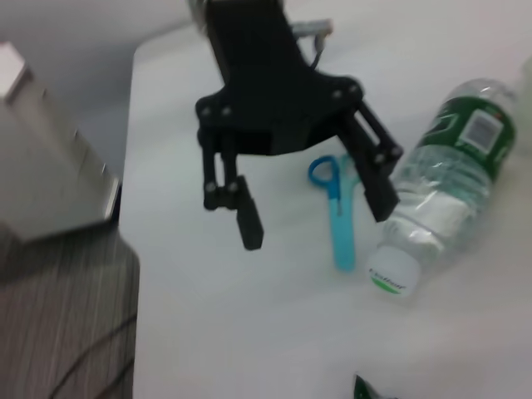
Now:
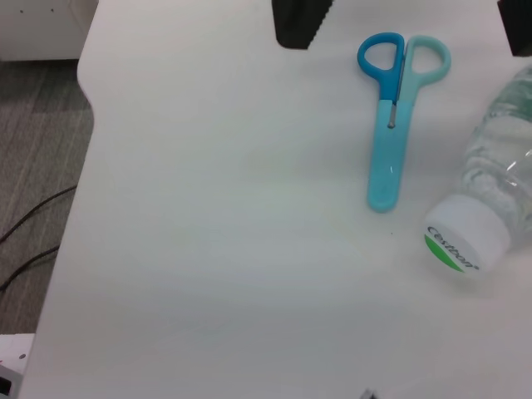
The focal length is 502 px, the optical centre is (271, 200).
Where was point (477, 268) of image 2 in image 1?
[405, 287]
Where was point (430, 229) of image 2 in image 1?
[371, 270]
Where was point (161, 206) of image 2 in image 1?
[202, 306]
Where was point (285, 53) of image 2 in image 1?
[261, 184]
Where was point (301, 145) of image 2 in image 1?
[285, 242]
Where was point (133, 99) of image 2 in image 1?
[166, 241]
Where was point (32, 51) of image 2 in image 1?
[48, 225]
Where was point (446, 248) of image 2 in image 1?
[384, 280]
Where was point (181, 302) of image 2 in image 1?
[231, 365]
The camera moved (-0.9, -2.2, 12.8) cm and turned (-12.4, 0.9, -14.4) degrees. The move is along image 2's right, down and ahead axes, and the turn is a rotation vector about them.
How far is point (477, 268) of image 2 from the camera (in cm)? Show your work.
Same point in image 1: (405, 287)
Lens distortion: small
Without the rotation = (405, 287) rotated by (12.4, -0.9, 14.4) degrees = (382, 207)
Disparity in x = 382 − 477 = -95 px
Pixels from centre = 382 − 271 = 111 px
Depth = (focal length × move right − pixels from centre × move ahead) / disparity = (502 × (-0.9) − 111 × 12.8) / (-95) = (-451.8 − 1420.8) / (-95) = -1872.6 / (-95) = 19.7 cm
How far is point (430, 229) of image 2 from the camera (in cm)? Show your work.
Same point in image 1: (371, 270)
Lens distortion: small
Without the rotation = (371, 270) rotated by (12.4, -0.9, 14.4) degrees = (355, 183)
Disparity in x = 355 − 430 = -75 px
Pixels from centre = 355 − 271 = 84 px
Depth = (focal length × move right − pixels from centre × move ahead) / disparity = (502 × (-0.9) − 84 × 12.8) / (-75) = (-451.8 − 1075.2) / (-75) = -1527 / (-75) = 20.4 cm
